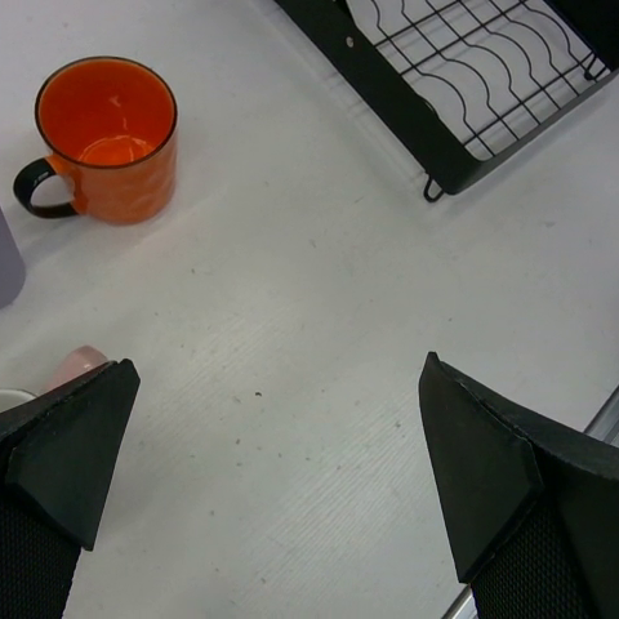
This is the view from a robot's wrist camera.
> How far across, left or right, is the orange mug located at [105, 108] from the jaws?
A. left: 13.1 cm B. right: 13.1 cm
A
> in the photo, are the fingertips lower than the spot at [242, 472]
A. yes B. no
B
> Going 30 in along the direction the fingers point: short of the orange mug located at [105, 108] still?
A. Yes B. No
B
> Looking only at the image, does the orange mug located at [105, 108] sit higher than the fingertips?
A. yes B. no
A
